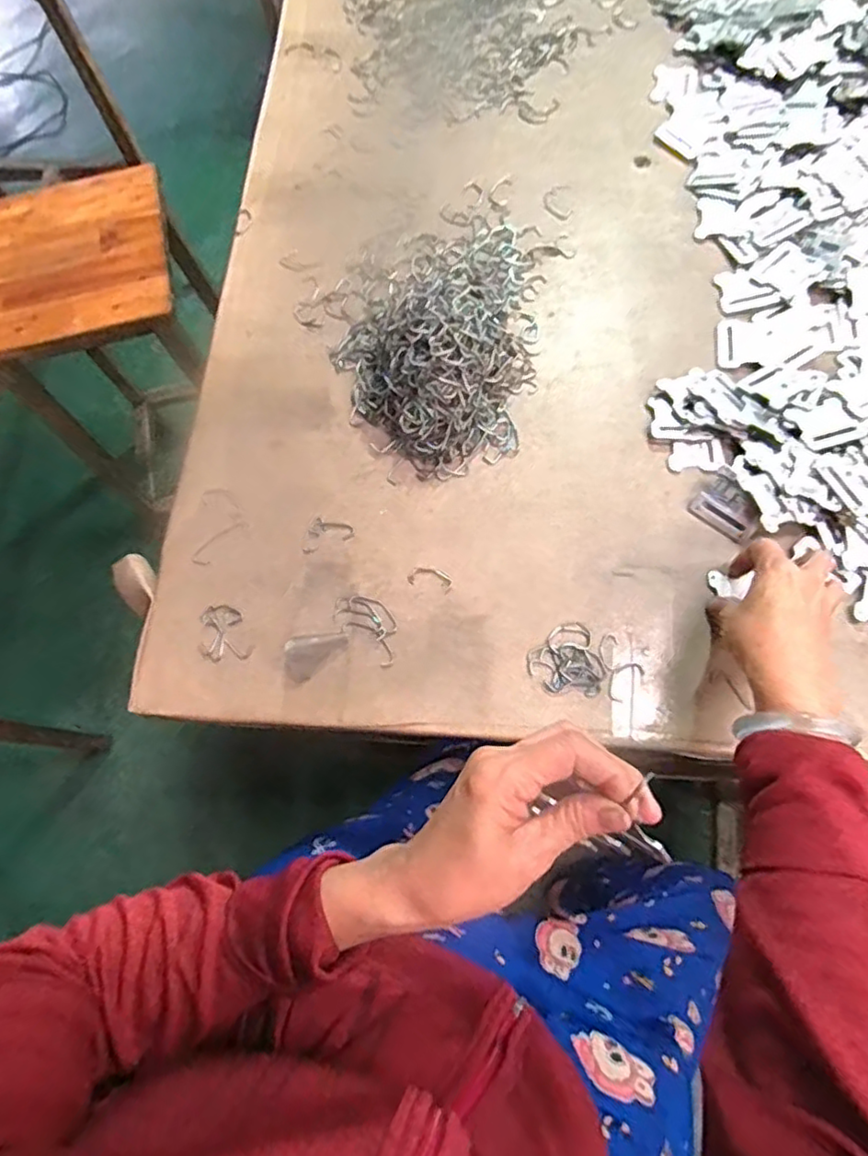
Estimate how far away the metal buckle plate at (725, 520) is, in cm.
49.9
